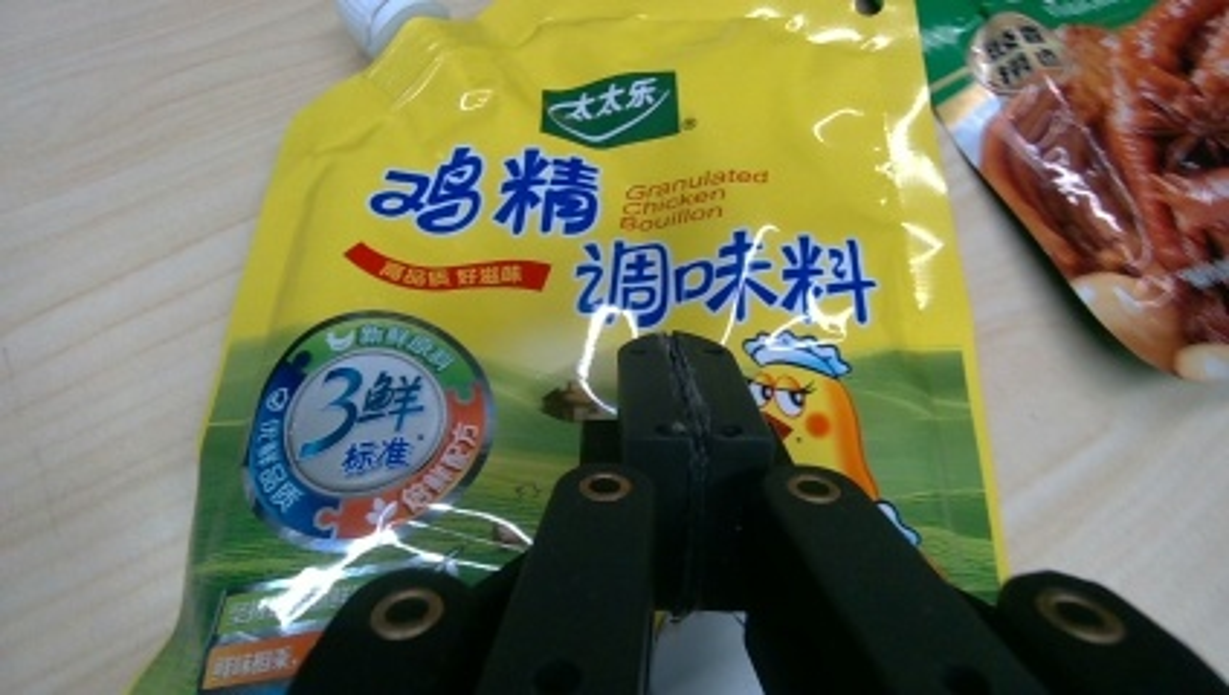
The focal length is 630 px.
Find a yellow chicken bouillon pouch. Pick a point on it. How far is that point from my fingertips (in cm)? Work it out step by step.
Where the fingertips would meet: at (668, 389), depth: about 11.4 cm
Yellow chicken bouillon pouch: at (598, 172), depth: about 14.5 cm
Ahead = object depth - fingertip depth = 14.5 - 11.4 = 3.1 cm
Right of the fingertips: about -1.3 cm
Down from the fingertips: about -4.8 cm
Distance = sqrt(ahead^2 + right^2 + down^2) = sqrt(3.1^2 + (-1.3)^2 + (-4.8)^2) = 5.9 cm
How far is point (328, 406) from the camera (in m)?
0.125
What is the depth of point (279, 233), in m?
0.145
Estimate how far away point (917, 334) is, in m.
0.135
